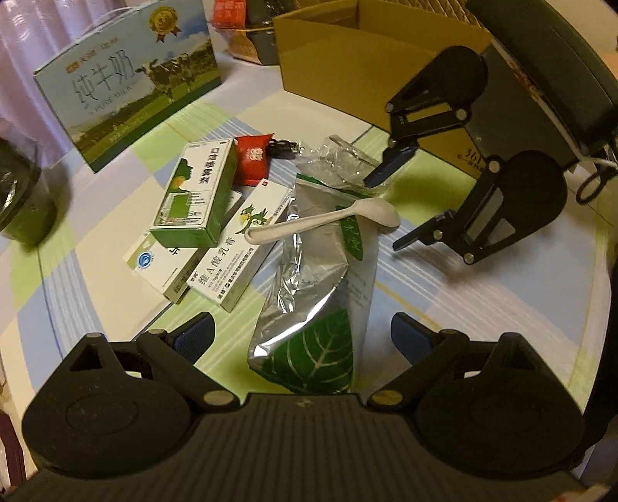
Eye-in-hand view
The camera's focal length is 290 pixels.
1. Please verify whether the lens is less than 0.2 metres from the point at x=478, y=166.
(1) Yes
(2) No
(2) No
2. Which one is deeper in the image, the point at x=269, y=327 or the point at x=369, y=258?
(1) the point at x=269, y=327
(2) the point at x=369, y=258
(2) the point at x=369, y=258
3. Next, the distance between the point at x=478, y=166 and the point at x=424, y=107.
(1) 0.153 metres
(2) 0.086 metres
(1) 0.153 metres
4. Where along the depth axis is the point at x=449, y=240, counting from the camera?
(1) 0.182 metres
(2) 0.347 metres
(1) 0.182 metres
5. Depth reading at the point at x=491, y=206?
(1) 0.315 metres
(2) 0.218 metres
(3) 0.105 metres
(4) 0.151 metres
(4) 0.151 metres
